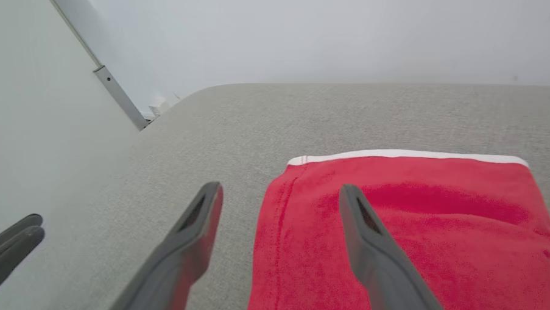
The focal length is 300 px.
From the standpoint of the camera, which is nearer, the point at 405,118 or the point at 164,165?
the point at 405,118

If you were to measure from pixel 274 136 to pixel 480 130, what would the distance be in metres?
0.203

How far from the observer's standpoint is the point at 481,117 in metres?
0.265

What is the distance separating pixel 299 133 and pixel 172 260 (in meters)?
0.269

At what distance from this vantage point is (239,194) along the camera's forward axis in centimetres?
29.8

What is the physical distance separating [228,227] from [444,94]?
258 millimetres

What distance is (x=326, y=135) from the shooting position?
31.7cm

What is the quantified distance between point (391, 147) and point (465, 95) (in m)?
0.108

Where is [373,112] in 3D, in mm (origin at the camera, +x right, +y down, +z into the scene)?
(107, -46, 322)

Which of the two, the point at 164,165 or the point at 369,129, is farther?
the point at 164,165

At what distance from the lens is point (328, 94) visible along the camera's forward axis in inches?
15.04

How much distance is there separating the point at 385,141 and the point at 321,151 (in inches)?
2.38

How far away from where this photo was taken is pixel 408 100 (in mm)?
320

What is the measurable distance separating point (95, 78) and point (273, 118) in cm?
75.4

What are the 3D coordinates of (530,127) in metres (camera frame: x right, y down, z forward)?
(0.211, -0.022, 0.237)

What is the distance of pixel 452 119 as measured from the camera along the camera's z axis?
276 millimetres

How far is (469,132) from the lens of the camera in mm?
255

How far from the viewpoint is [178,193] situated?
338mm

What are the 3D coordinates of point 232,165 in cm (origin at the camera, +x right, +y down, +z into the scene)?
(-4.6, 1.2, 33.7)

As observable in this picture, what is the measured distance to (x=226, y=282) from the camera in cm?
23.5
